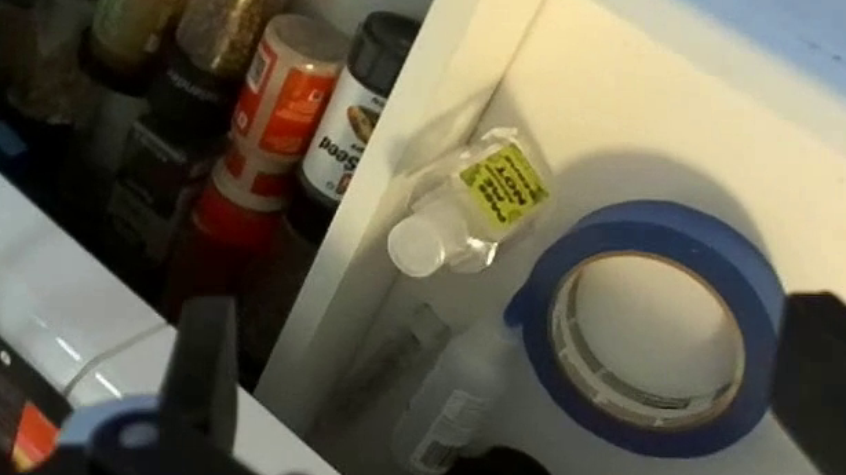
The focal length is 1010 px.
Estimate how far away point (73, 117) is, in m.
0.567
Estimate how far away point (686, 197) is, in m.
0.408
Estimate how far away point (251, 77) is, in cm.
47.3
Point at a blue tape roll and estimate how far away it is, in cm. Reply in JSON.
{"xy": [653, 229], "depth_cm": 39.6}
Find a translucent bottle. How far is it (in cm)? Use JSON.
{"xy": [482, 194], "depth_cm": 40.0}
